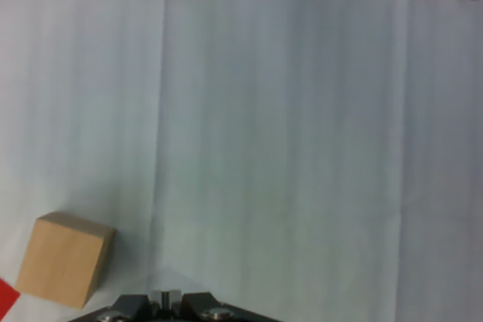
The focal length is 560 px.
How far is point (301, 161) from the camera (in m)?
0.510
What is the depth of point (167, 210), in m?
0.511
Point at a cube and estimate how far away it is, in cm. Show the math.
Location: (70, 240)
Opposite edges: (52, 300), (77, 217)
Apparent size = sqrt((77 - 52)^2 + (300 - 217)^2) = 87 px
Actual size ≈ 7.2 cm
Distance = focal length * actual size / apparent size = 560 * 7.2 / 87 = 46.3 cm
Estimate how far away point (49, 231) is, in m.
0.452
